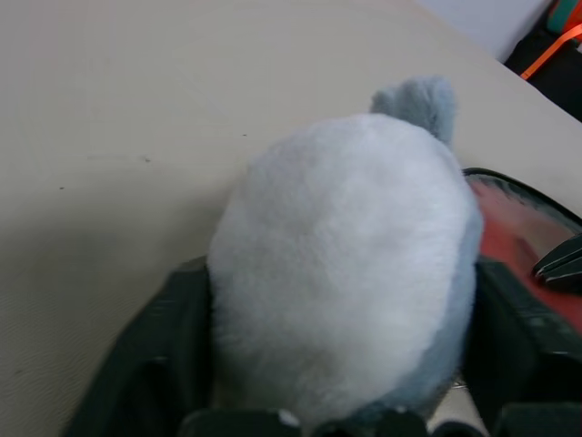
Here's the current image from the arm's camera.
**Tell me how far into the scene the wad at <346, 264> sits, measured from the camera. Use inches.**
2.5

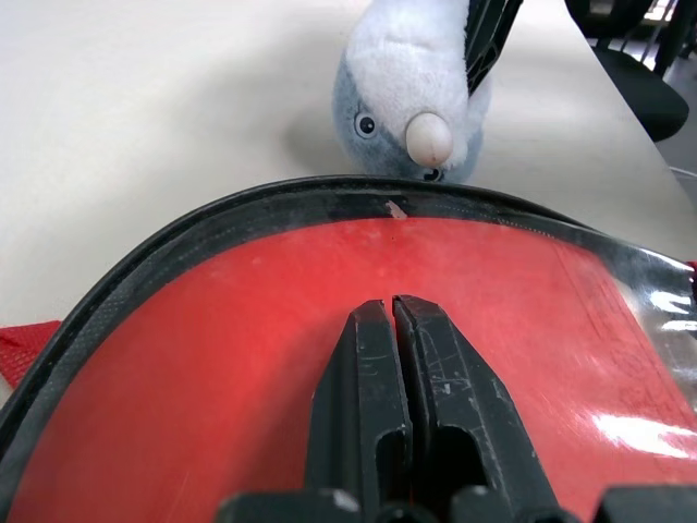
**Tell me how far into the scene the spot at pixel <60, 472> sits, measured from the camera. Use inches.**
3.1

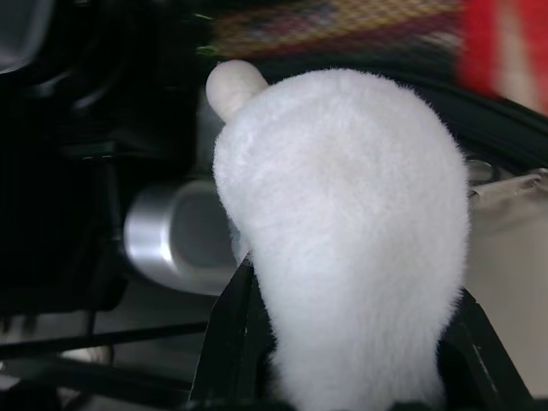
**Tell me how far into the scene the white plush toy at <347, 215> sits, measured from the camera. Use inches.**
2.3

